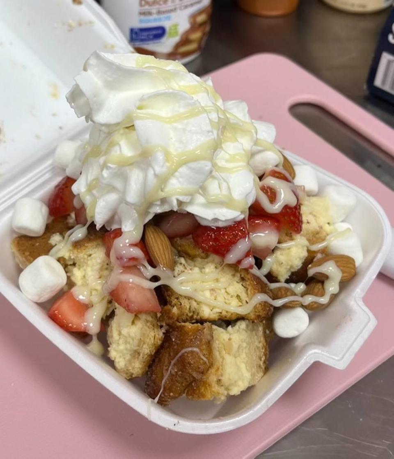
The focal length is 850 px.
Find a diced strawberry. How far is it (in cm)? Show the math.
Position in the image: (287, 210)
Edge pixels: (263, 177), (296, 233)
Size in pixels = sqrt((296 - 263)^2 + (233 - 177)^2) = 65 px
Actual size ≈ 2.8 cm
Depth = focal length * actual size / size in pixels = 850 * 2.8 / 65 = 36.6 cm
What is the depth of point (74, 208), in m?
0.379
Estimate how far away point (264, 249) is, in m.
0.363
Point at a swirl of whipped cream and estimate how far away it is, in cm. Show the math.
Position in the image: (162, 145)
Edge pixels: (67, 97), (255, 187)
Size in pixels = sqrt((255 - 67)^2 + (187 - 97)^2) = 208 px
Actual size ≈ 8.3 cm
Depth = focal length * actual size / size in pixels = 850 * 8.3 / 208 = 33.9 cm
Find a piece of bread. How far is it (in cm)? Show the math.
Position in the image: (219, 366)
Edge pixels: (146, 380), (267, 344)
Size in pixels = sqrt((267 - 146)^2 + (380 - 344)^2) = 126 px
Actual size ≈ 5.1 cm
Depth = focal length * actual size / size in pixels = 850 * 5.1 / 126 = 34.4 cm
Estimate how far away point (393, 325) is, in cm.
40.5
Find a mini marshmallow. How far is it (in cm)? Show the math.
Position in the image: (42, 279)
Edge pixels: (24, 294), (60, 264)
Size in pixels = sqrt((60 - 24)^2 + (294 - 264)^2) = 47 px
Actual size ≈ 2.0 cm
Depth = focal length * actual size / size in pixels = 850 * 2.0 / 47 = 36.2 cm
